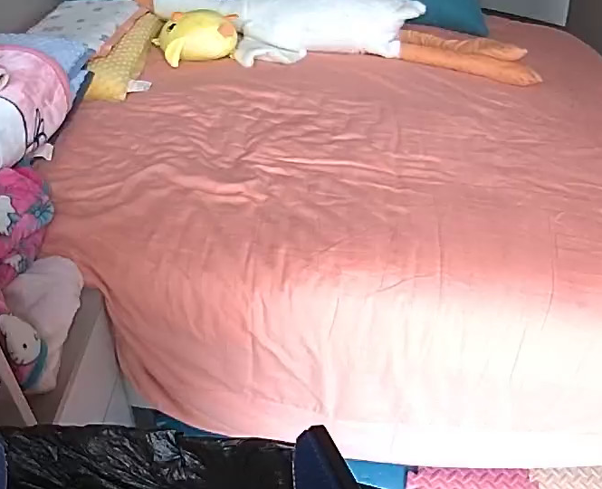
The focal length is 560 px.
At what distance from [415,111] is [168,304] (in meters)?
0.75

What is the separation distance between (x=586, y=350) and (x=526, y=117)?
654mm

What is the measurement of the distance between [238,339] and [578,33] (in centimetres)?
289.9

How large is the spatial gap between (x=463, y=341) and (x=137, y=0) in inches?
53.62

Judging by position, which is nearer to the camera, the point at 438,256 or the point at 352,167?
the point at 438,256

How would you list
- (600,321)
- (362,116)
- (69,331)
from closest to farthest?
1. (69,331)
2. (600,321)
3. (362,116)

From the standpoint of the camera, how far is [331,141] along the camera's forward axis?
1.12m

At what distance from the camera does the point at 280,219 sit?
2.995 feet

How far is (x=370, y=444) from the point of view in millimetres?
988

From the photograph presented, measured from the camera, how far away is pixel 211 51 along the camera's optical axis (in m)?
1.37

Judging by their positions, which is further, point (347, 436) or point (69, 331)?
point (347, 436)

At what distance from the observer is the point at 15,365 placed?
554 mm

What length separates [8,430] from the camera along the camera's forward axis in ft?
1.18

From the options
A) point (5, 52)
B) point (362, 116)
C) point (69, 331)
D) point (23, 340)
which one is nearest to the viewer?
point (23, 340)

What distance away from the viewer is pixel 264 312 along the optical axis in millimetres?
832

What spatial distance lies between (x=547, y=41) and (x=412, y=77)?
818mm

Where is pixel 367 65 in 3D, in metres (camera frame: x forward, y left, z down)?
(1.435, -0.194, -0.473)

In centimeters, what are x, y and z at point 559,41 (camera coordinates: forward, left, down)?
(184.9, -101.6, -76.3)

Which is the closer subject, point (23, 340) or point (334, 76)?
point (23, 340)

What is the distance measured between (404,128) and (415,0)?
683 mm

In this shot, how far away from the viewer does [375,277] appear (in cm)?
84.5

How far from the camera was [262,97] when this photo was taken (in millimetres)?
1250

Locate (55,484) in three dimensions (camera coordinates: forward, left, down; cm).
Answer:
(37.1, 18.4, 18.7)
